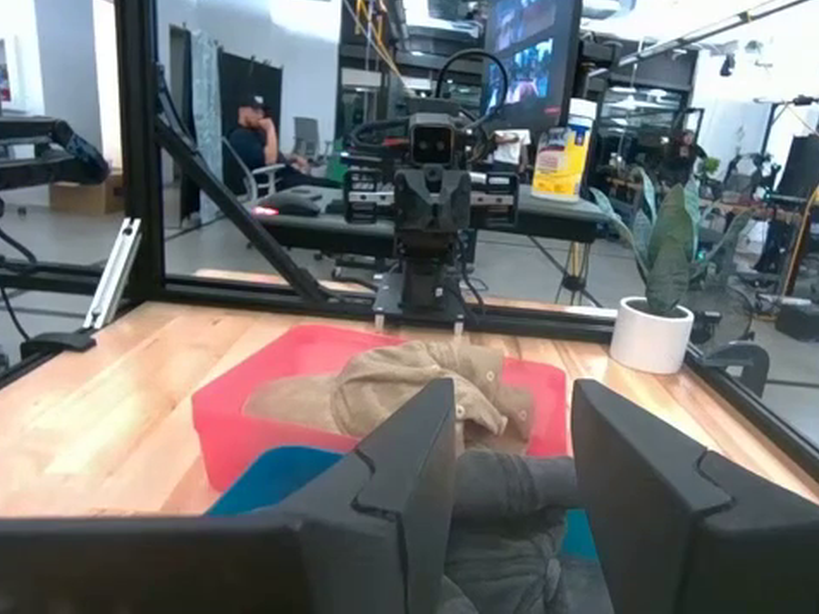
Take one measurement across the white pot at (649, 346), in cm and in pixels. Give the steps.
Actual span ≈ 9.1 cm
Opposite edges: (614, 328), (686, 344)
Span in pixels = √((686 − 614)² + (344 − 328)²) = 74 px
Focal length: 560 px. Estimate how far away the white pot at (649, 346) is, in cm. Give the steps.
Distance from the camera = focal length × actual span ÷ span in pixels = 560 × 9.1 ÷ 74 = 68.9 cm
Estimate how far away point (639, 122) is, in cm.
502.8
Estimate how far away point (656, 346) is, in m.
0.699
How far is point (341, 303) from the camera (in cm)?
76.3
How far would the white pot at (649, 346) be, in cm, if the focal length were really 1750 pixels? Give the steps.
Distance from the camera = focal length × actual span ÷ span in pixels = 1750 × 9.1 ÷ 74 = 215.2 cm
